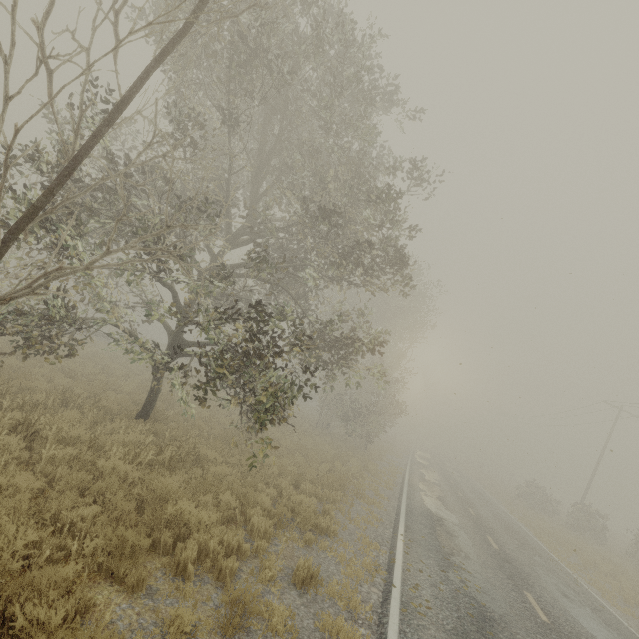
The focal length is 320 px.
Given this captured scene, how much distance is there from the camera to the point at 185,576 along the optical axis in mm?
5066

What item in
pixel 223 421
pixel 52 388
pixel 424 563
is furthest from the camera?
pixel 223 421

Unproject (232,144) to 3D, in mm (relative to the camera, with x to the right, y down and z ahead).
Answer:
(-4661, -9349, 17047)

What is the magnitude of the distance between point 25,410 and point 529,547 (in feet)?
67.0

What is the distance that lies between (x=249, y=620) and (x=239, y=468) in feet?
19.7

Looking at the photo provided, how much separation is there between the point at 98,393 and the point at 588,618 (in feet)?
57.3

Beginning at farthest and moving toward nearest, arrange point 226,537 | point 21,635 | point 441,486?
point 441,486 > point 226,537 > point 21,635

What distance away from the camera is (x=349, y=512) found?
416 inches

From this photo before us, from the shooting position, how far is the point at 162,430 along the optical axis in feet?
34.1

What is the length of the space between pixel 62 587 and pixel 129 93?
279 inches

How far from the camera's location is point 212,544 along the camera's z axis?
18.4 feet

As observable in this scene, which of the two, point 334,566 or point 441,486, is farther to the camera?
point 441,486

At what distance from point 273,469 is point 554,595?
9.58m

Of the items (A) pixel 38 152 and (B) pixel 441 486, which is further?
(B) pixel 441 486

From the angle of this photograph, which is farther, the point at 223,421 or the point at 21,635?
the point at 223,421

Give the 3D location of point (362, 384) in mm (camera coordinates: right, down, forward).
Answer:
(3345, 5037, 24609)

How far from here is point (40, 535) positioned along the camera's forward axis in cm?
456

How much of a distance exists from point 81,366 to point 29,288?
42.6 ft

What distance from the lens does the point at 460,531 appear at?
42.3 feet

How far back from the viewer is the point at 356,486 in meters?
12.9

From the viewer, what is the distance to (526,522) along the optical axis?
73.6ft

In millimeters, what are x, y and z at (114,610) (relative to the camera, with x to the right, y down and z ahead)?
(-2644, 3751, 4117)

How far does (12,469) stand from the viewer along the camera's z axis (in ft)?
18.9
